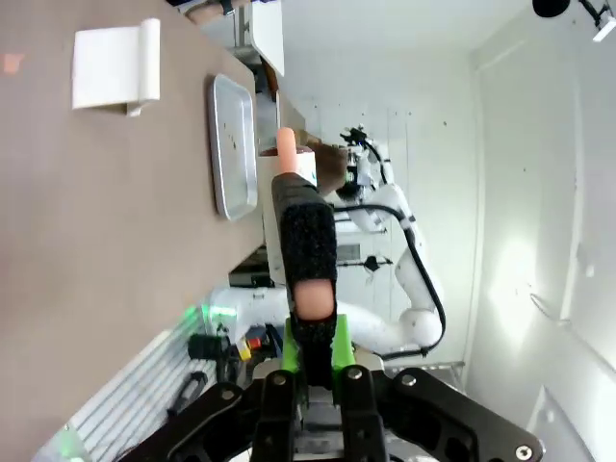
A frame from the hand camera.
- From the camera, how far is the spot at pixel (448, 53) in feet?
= 11.6
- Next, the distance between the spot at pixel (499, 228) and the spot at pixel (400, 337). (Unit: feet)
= 9.8
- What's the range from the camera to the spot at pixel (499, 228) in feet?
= 11.1
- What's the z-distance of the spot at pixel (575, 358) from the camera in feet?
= 6.6
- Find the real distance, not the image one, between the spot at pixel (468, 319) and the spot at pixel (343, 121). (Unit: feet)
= 9.5
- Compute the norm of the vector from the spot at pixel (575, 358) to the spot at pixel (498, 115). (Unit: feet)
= 8.4
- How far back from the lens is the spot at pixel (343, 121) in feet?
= 12.8
